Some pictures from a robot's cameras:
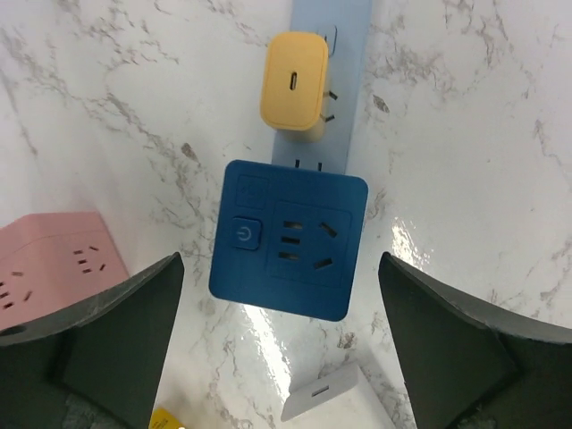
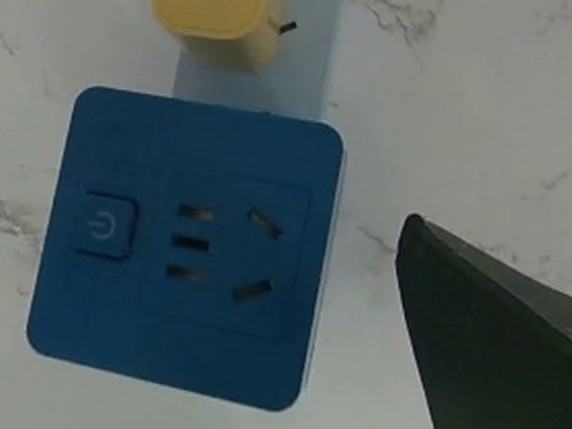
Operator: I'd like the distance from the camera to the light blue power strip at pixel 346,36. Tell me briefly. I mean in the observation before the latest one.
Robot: 214 mm, roughly.
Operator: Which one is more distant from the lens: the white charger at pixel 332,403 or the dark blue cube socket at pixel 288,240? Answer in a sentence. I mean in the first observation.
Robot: The white charger, it's more distant.
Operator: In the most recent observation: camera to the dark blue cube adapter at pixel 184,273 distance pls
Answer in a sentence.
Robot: That's 167 mm.
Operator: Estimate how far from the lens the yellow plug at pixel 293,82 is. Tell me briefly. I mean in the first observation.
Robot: Around 157 mm.
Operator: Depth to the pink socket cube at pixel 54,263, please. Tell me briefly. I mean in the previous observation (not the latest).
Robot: Roughly 192 mm.
